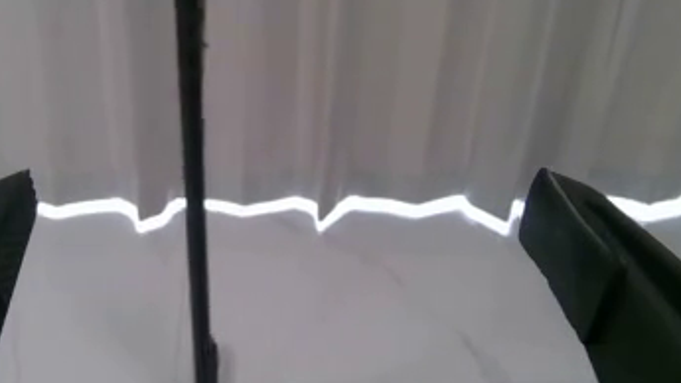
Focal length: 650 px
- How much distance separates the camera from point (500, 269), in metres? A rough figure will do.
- Somewhere near 1.42 m.
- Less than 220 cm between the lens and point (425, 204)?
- Yep.
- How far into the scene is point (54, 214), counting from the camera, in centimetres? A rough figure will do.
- The depth is 138 cm.
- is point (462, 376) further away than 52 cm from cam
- Yep.
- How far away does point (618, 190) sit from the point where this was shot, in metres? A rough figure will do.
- The camera is 1.70 m from point (618, 190).
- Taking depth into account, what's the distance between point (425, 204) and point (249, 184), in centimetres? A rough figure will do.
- approx 43 cm
